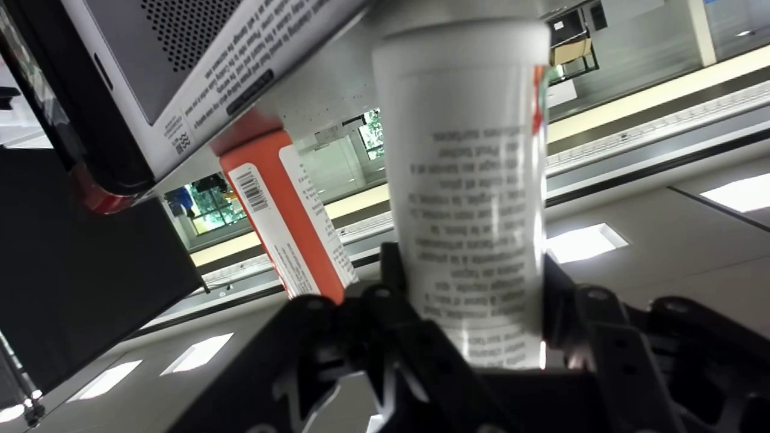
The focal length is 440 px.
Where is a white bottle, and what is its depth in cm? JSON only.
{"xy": [458, 70], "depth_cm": 11.2}
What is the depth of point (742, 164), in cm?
375.0
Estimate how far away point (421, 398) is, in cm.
8.3
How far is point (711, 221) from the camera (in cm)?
303.8
